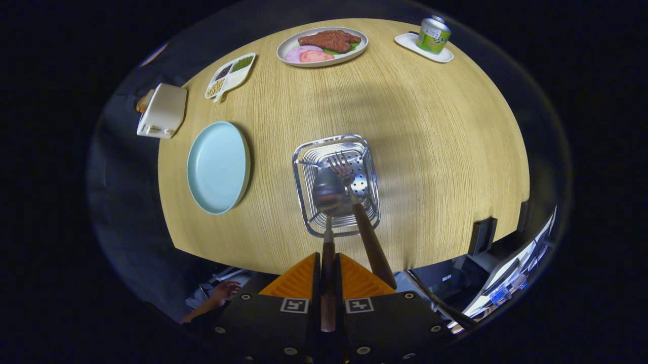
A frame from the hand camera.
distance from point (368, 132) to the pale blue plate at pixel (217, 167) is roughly thirty centimetres
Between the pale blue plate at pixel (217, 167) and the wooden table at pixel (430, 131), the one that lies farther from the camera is the pale blue plate.
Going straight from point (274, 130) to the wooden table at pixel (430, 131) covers twenty-seven centimetres.
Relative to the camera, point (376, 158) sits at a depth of twenty-four centimetres.
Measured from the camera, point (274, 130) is twenty-seven centimetres away.
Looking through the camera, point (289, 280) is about nine centimetres away.
